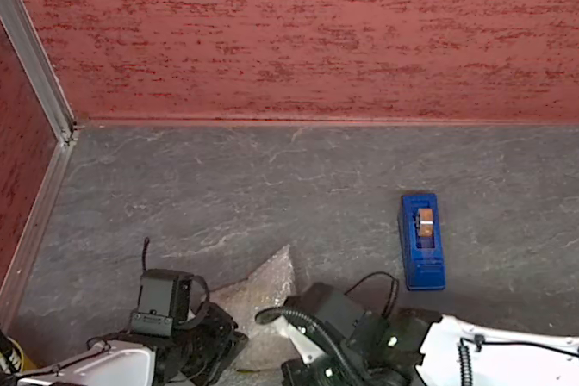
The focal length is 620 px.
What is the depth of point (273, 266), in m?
0.956
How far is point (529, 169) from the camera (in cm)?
117.0
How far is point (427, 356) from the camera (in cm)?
58.7
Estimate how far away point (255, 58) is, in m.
1.147
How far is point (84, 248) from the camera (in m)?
1.052
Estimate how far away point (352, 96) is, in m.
1.216
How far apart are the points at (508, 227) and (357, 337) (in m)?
0.522
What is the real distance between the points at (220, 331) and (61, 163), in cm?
59.3
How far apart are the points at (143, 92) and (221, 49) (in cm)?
19.8
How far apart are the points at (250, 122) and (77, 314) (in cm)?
49.1
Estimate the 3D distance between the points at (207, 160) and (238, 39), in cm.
23.7
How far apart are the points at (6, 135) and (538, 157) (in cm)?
95.8
